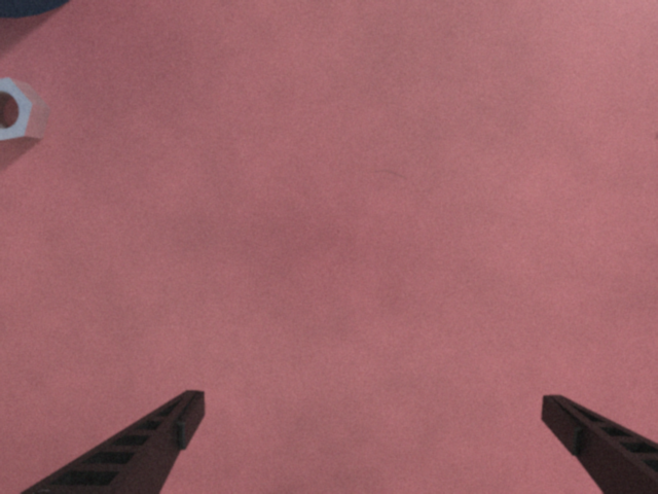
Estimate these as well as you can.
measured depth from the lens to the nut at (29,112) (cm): 15
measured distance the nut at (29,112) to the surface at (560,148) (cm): 18
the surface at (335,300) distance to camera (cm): 17
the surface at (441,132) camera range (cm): 16
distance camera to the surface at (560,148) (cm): 16
